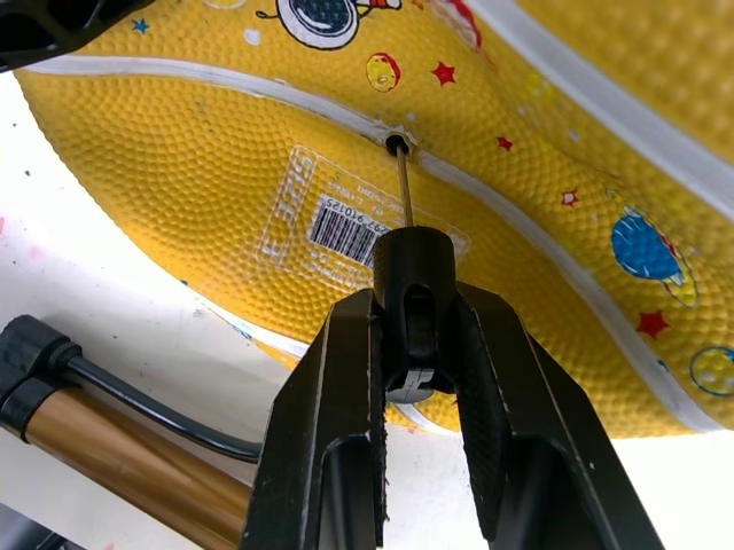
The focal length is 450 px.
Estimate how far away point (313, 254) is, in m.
0.12
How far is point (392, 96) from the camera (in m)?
0.10
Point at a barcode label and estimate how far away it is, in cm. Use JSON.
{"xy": [342, 229], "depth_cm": 12.1}
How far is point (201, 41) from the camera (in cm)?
9.9
